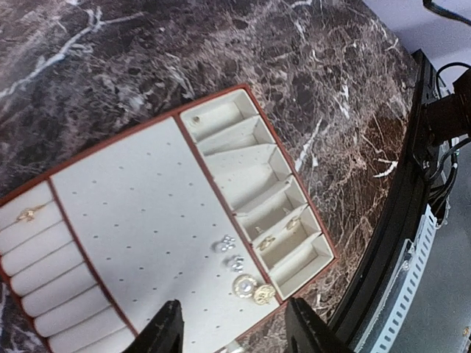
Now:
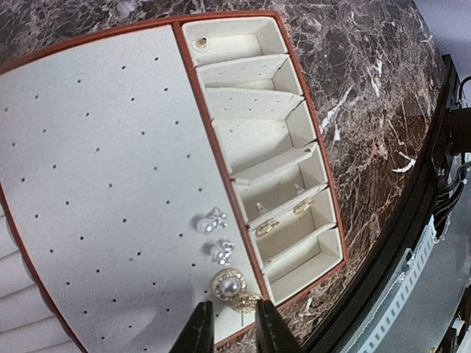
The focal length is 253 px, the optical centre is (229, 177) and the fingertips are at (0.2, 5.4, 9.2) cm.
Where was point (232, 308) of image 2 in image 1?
[251, 303]
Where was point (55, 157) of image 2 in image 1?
[116, 219]
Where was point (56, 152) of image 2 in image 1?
[116, 216]
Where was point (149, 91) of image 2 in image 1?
[168, 167]
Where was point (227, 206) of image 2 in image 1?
[234, 232]
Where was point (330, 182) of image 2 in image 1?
[309, 201]
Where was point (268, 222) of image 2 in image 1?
[266, 239]
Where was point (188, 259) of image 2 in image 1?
[213, 272]
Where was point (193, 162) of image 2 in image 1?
[206, 208]
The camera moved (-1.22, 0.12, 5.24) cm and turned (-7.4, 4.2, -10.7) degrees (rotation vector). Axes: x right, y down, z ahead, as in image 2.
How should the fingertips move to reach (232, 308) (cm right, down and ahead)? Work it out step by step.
Match in image 1: (251, 303)
Lens distortion: significant, but it mostly cancels in the depth
With the camera's turn undone = (251, 303) rotated by (7.4, -4.2, 10.7) degrees = (212, 265)
Shift in y = 265 − 308 = -43 px
Pixels from centre = 265 − 177 = 88 px
Depth = (focal length × move down − pixels from centre × move ahead) ÷ shift = (253 × 0.12 − 88 × 5.24) ÷ (-43) = (30.36 − 461.12) ÷ (-43) = -430.76 ÷ (-43) = 10.0 cm
Right of the camera ≈ 0.1 cm
Down from the camera ≈ 5.7 cm
Offset = (right, down, depth) − fingertips = (0.1, 5.7, 10.0) − (0.2, 5.4, 9.2) = (-0.1, 0.3, 0.8) cm
Between the fingers? maybe
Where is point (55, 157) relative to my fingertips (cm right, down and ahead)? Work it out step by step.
Match in image 1: (116, 219)
Lens distortion: too large to triangulate
Depth by eye ≈ 7.9 cm
Right of the camera ≈ -6.5 cm
Down from the camera ≈ -0.8 cm
Offset = (right, down, depth) − fingertips = (-6.5, -0.8, 7.9) − (0.2, 5.4, 9.2) = (-6.7, -6.2, -1.3) cm
Between the fingers? no
